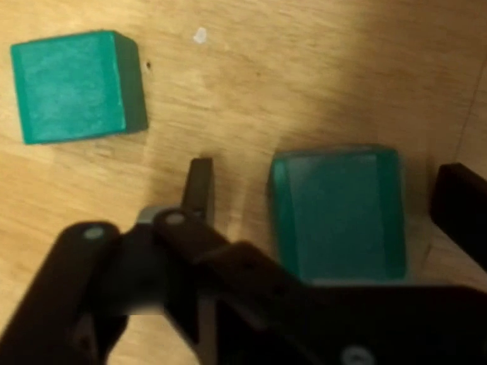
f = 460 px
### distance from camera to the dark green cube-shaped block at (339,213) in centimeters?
13.5

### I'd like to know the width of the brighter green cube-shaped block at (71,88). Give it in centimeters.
3.9

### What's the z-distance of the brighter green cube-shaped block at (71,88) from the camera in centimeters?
14.4

